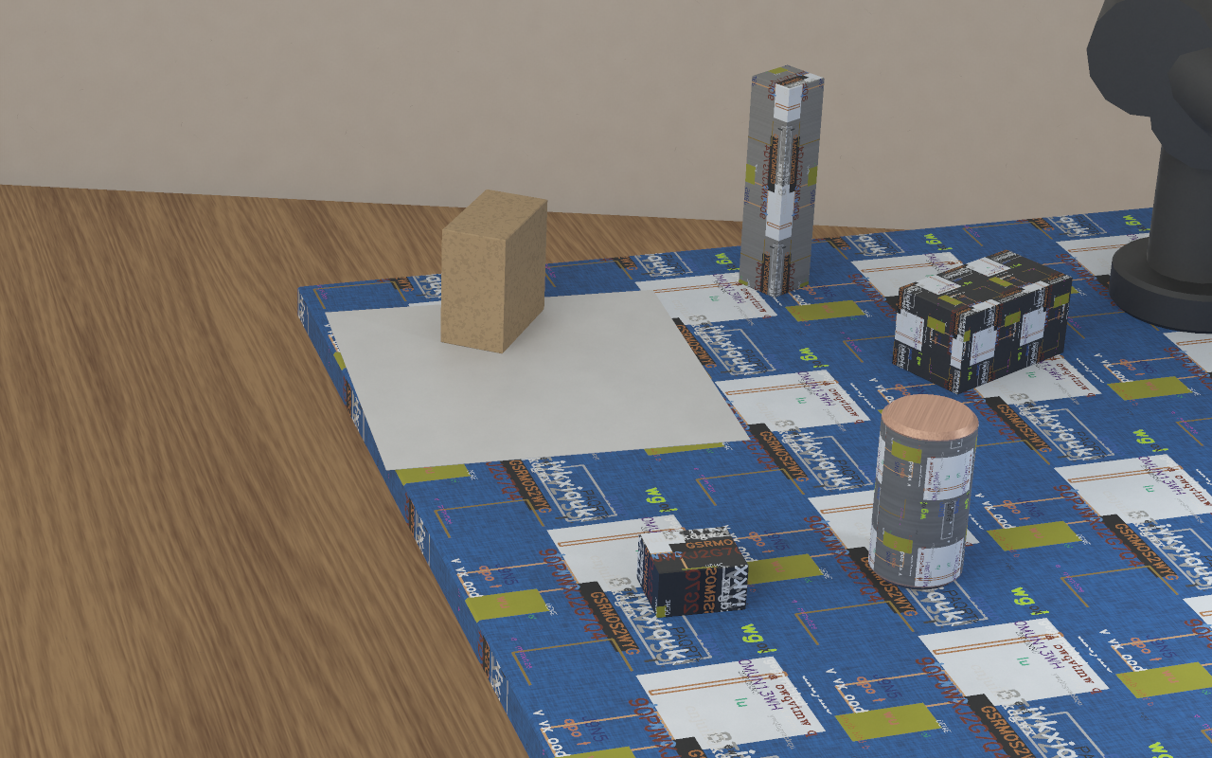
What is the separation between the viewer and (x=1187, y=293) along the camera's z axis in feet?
7.52

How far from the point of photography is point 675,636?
6.013ft

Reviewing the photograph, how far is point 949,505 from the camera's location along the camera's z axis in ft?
6.14

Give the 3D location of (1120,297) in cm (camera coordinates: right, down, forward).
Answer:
(43.7, -6.9, 233.5)

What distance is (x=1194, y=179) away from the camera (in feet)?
7.46

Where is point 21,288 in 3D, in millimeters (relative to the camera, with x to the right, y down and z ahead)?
(-905, -140, 4260)

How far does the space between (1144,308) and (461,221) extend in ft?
1.91

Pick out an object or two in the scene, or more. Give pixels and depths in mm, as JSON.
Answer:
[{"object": "can", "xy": [922, 491], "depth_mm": 1863}]

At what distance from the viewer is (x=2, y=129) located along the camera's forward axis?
4.59m

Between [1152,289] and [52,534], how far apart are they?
5.746 feet

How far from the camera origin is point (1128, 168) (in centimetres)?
455.1

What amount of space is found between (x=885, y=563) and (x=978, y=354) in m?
0.33

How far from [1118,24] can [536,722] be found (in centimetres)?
83.7

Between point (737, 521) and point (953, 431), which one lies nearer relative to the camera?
point (953, 431)

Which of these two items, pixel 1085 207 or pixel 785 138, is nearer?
pixel 785 138

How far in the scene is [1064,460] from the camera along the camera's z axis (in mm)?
2085

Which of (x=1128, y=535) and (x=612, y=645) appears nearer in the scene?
(x=612, y=645)

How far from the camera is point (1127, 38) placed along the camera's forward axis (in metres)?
2.22
